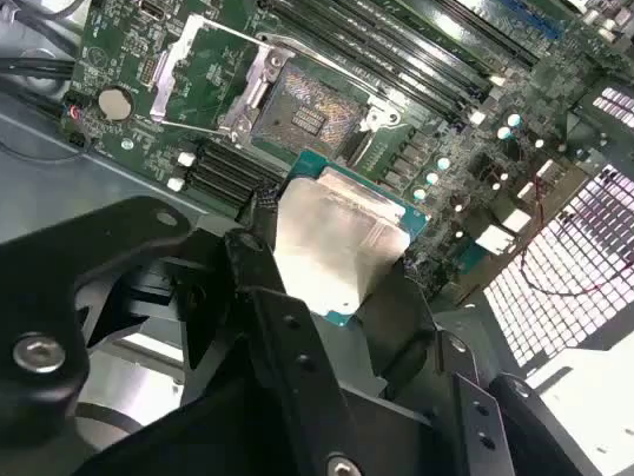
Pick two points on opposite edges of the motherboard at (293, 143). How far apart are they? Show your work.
Actual span ≈ 32.7 cm
Edge pixels: (74, 143), (567, 143)
Apparent span = 567 - 74 = 493 px
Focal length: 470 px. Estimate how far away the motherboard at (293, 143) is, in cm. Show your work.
Distance = focal length · actual span / apparent span = 470 · 32.7 / 493 = 31.2 cm
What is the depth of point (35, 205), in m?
0.257
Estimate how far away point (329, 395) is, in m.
0.073
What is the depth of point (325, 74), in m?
0.284
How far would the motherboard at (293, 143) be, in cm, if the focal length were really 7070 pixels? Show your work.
Distance = focal length · actual span / apparent span = 7070 · 32.7 / 493 = 468.9 cm
